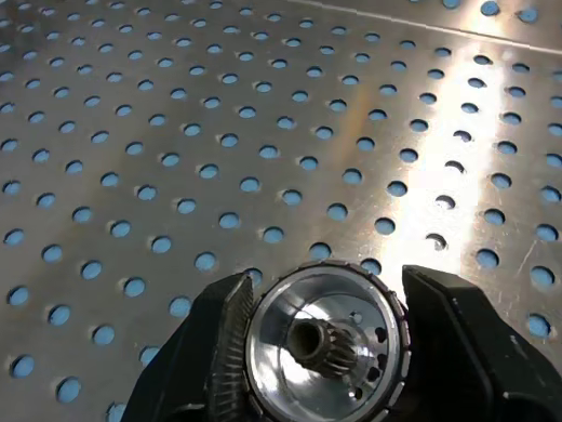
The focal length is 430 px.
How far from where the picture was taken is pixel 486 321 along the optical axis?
7.2 centimetres

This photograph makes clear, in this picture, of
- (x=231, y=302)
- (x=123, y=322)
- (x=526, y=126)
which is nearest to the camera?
(x=231, y=302)

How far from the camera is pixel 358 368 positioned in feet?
0.287

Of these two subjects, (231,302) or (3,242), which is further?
(3,242)

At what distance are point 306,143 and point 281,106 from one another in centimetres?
2.3

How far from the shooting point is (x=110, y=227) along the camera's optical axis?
144 mm

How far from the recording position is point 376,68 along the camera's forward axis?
0.180 meters

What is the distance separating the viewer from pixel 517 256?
0.125 metres

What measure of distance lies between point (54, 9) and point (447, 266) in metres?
0.228

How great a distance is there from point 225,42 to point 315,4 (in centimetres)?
4.9

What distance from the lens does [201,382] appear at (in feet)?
0.222

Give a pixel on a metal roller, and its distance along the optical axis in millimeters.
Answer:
[323,366], 87 millimeters

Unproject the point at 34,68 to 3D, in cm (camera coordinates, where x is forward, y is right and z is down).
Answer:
(19.8, -11.3, -6.5)

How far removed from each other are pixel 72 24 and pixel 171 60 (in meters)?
0.063

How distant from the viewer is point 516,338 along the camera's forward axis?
0.228ft

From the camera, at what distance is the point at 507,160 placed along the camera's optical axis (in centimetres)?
14.7

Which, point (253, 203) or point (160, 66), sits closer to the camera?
point (253, 203)

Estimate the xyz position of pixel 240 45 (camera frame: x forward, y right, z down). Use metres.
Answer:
(0.196, -0.018, -0.075)
